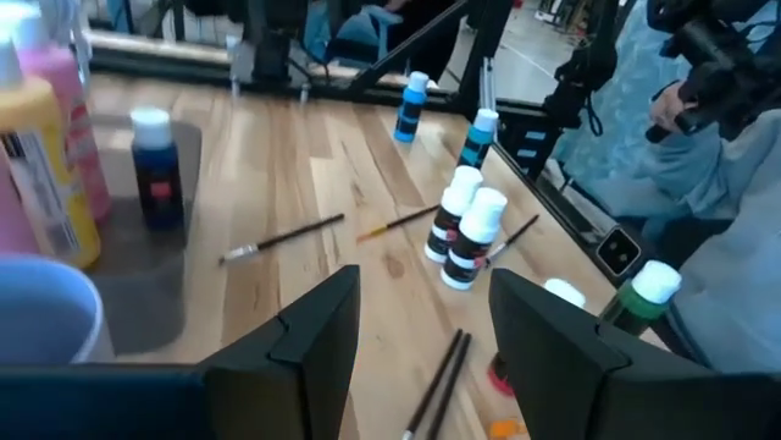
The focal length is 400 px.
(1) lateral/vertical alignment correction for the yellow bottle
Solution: 22.6cm to the left; 3.5cm up.
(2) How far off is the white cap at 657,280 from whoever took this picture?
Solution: 30.1cm.
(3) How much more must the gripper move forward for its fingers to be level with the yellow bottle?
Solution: 14.3cm.
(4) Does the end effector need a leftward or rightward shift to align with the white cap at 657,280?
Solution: Right.
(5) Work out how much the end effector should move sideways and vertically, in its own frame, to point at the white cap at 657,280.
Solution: 19.3cm to the right; 8.9cm down.
